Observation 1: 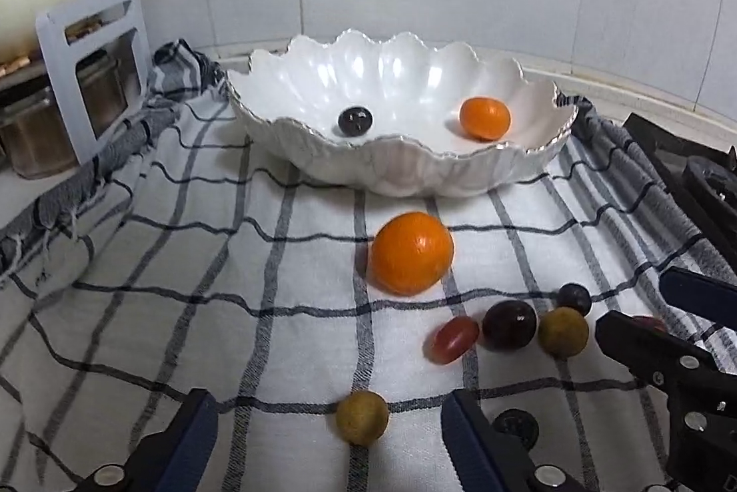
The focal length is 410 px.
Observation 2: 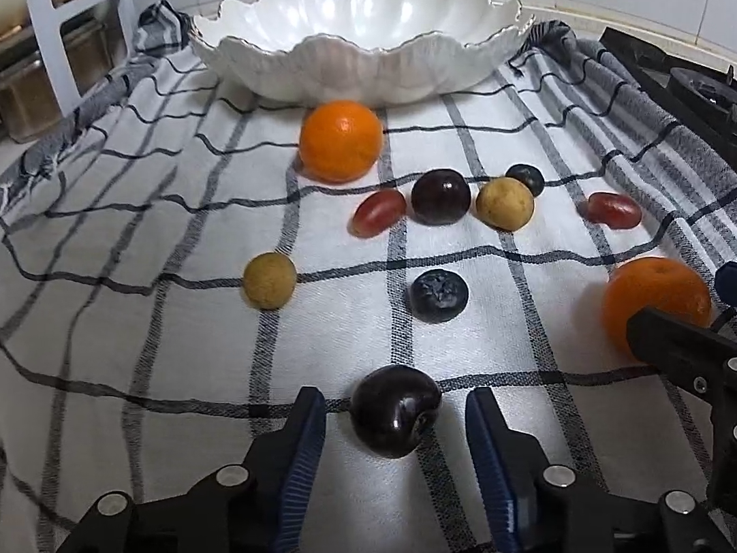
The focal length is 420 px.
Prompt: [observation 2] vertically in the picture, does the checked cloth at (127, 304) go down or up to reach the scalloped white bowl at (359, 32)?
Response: up

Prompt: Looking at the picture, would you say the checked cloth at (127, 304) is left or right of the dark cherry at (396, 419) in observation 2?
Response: left

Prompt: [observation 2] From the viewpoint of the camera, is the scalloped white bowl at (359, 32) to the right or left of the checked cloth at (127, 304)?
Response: right

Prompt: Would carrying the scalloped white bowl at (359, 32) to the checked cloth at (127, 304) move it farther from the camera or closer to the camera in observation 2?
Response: closer

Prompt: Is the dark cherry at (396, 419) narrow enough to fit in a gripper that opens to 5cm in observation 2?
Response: yep

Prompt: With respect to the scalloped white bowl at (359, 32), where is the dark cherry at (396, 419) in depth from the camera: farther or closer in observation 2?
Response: closer

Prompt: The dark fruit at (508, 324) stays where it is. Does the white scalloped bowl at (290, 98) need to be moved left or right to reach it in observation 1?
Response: right

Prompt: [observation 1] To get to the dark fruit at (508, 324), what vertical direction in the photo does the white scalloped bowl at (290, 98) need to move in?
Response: down

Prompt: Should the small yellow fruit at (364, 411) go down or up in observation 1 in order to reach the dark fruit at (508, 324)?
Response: up

